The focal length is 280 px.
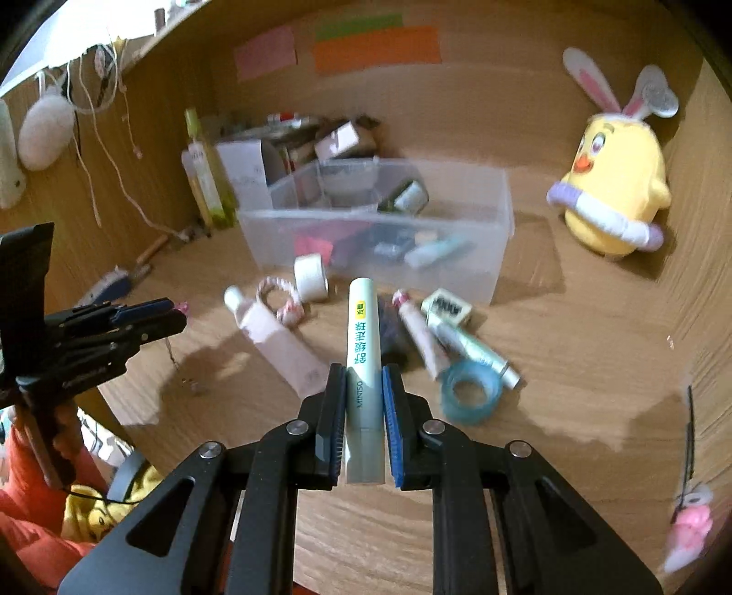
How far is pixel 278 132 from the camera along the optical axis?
0.338m

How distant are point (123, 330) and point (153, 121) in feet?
1.511

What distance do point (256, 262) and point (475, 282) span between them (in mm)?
234

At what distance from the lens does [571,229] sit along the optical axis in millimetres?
267

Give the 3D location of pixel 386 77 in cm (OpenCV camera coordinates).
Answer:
(4.0, -34.3, 32.6)

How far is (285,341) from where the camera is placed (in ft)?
0.704

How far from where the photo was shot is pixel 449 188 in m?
0.312

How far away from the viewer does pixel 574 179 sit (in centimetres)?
23.5

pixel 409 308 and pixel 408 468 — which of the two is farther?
pixel 409 308

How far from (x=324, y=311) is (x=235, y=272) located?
149 mm

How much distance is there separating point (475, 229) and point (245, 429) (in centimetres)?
21.3

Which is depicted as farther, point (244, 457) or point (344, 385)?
point (344, 385)

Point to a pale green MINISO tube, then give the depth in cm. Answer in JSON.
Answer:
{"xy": [363, 348], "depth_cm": 12.2}

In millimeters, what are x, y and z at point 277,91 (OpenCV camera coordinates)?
(-154, -391, 396)

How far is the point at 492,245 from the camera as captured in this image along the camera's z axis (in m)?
0.184

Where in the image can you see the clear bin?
[457, 270]

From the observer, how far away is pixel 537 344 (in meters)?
0.188

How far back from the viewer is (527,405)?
0.156m

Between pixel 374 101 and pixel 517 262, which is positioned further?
pixel 374 101
